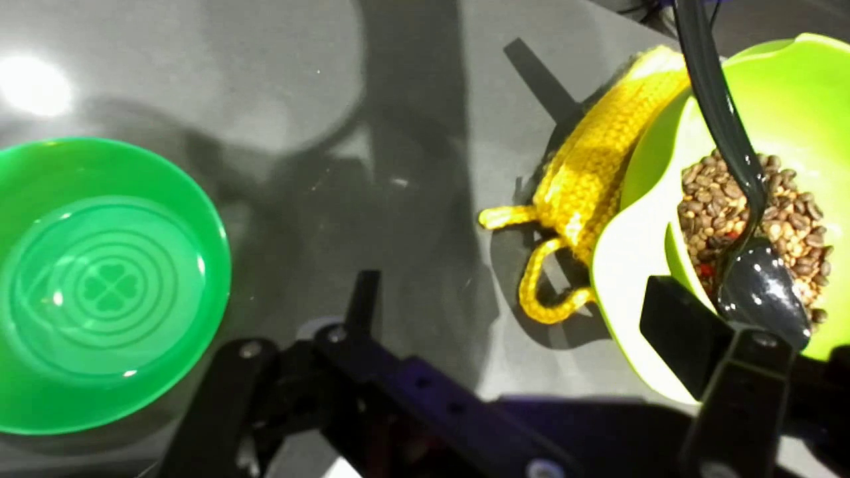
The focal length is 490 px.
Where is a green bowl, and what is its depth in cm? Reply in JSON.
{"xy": [116, 253], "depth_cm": 23.9}
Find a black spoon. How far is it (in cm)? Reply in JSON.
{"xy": [757, 299], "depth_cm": 26.6}
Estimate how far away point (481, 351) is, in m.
0.28
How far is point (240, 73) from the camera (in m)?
0.28
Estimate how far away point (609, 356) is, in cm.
29.5
